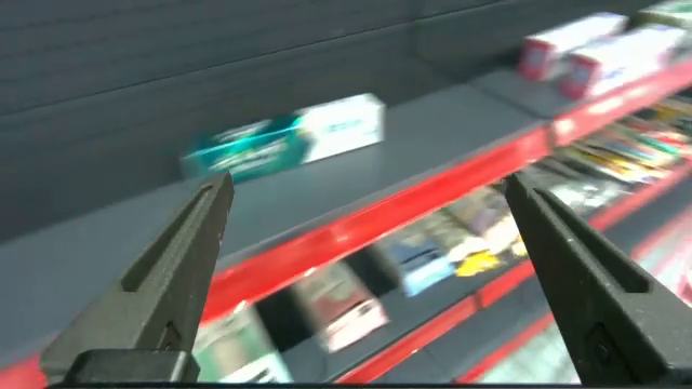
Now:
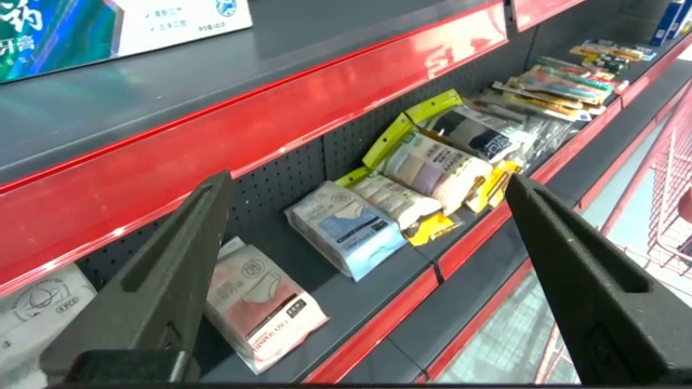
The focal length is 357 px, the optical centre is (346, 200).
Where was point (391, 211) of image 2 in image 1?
[447, 245]
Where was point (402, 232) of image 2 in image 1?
[452, 264]
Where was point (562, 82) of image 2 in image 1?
[626, 140]
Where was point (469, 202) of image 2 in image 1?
[514, 246]
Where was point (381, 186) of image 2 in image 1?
[440, 221]
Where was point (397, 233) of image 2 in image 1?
[448, 264]
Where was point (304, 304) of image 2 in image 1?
[370, 308]
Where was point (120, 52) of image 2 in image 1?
[307, 160]
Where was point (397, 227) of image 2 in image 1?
[449, 259]
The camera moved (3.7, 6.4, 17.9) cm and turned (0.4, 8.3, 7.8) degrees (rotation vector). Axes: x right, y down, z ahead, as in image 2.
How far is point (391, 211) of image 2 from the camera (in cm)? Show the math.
Match in image 1: (447, 245)
Lens distortion: small
Without the rotation = (447, 245) rotated by (-0.4, -8.3, -7.8) degrees = (398, 236)
Disparity in y = 236 − 211 = 25 px
Pixels from centre = 236 − 200 = 36 px
Depth = (focal length × move down − pixels from centre × move ahead) ÷ disparity = (357 × 6.4 − 36 × 17.9) ÷ 25 = (2284.8 − 644.4) ÷ 25 = 1640.4 ÷ 25 = 65.6 cm
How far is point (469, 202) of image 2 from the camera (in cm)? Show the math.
Match in image 1: (514, 246)
Lens distortion: small
Without the rotation = (514, 246) rotated by (-0.4, -8.3, -7.8) degrees = (459, 227)
Disparity in y = 227 − 202 = 25 px
Pixels from centre = 227 − 200 = 27 px
Depth = (focal length × move down − pixels from centre × move ahead) ÷ disparity = (357 × 6.4 − 27 × 17.9) ÷ 25 = (2284.8 − 483.3) ÷ 25 = 1801.5 ÷ 25 = 72.1 cm
